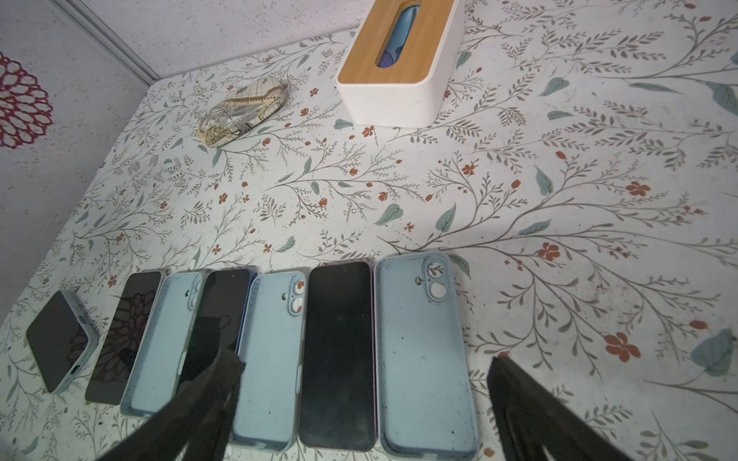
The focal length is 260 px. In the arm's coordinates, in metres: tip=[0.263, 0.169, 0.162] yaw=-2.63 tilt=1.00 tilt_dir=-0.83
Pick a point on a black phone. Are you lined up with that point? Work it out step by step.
Black phone: at (339, 351)
Going straight down, the gripper lands at: (424, 371)
Gap right in the image ≈ -0.075 m
Gap up in the image ≈ 0.016 m
Image right, in the arm's axes = (cos(yaw), sin(yaw)) = (cos(-2.63), sin(-2.63)) = (-0.872, -0.490)
Image up, in the arm's axes = (-sin(yaw), cos(yaw)) = (0.490, -0.872)
Move = gap right × image right + gap up × image up = -0.075 × (-0.872, -0.490) + 0.016 × (0.490, -0.872) = (0.073, 0.023) m
Goal = tip + move = (0.263, 0.169) + (0.073, 0.023) = (0.336, 0.192) m
Length of the move = √(0.073² + 0.023²) = 0.077 m
Lined up (within 0.02 m)? 0.077 ≥ 0.02, so no
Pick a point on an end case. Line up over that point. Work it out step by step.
End case: at (426, 351)
Going straight down, the gripper lands at: (424, 371)
Gap right in the image ≈ 0.003 m
Gap up in the image ≈ 0.013 m
Image right, in the arm's axes = (cos(yaw), sin(yaw)) = (cos(-2.63), sin(-2.63)) = (-0.872, -0.490)
Image up, in the arm's axes = (-sin(yaw), cos(yaw)) = (0.490, -0.872)
Move = gap right × image right + gap up × image up = 0.003 × (-0.872, -0.490) + 0.013 × (0.490, -0.872) = (0.004, -0.013) m
Goal = tip + move = (0.263, 0.169) + (0.004, -0.013) = (0.267, 0.156) m
Length of the move = √(0.004² + (-0.013)²) = 0.014 m
Lined up already (within 0.02 m)? 0.014 < 0.02, so yes
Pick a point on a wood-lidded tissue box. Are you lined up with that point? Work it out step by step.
Wood-lidded tissue box: at (399, 92)
Going straight down, the gripper lands at: (424, 371)
Gap right in the image ≈ 0.011 m (as if seen from straight overhead; perspective puts the point's pixel left of the landing spot)
Gap up in the image ≈ 0.252 m
Image right, in the arm's axes = (cos(yaw), sin(yaw)) = (cos(-2.63), sin(-2.63)) = (-0.872, -0.490)
Image up, in the arm's axes = (-sin(yaw), cos(yaw)) = (0.490, -0.872)
Move = gap right × image right + gap up × image up = 0.011 × (-0.872, -0.490) + 0.252 × (0.490, -0.872) = (0.114, -0.225) m
Goal = tip + move = (0.263, 0.169) + (0.114, -0.225) = (0.377, -0.056) m
Length of the move = √(0.114² + (-0.225)²) = 0.252 m
Lined up (within 0.02 m)? 0.252 ≥ 0.02, so no
